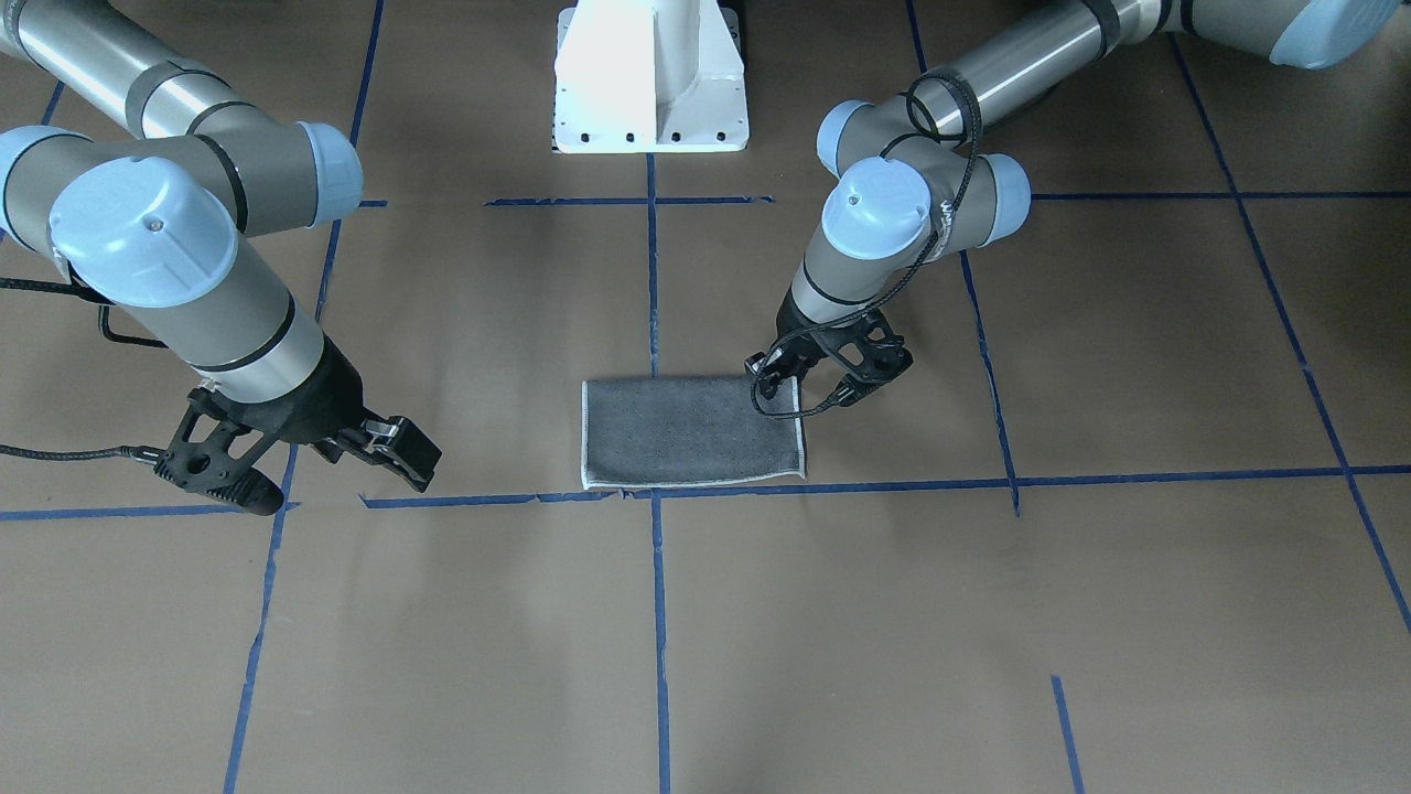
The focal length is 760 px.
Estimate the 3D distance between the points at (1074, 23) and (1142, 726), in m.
0.694
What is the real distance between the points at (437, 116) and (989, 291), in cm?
77.2
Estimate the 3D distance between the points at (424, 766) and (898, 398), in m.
0.628
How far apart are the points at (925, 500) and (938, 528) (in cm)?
3.4
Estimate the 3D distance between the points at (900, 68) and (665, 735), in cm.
95.1
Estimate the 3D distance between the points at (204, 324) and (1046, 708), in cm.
78.4
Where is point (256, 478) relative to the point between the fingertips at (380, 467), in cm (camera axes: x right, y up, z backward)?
-0.5, 0.8, 17.6
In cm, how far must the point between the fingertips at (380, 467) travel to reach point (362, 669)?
22.9
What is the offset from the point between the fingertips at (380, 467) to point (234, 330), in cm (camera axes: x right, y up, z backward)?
0.9, 9.9, 22.2
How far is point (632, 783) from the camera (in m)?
0.719
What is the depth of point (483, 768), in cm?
72.0
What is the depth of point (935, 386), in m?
0.905
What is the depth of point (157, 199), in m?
0.392
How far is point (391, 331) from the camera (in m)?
0.901
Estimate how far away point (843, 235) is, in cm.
60.8
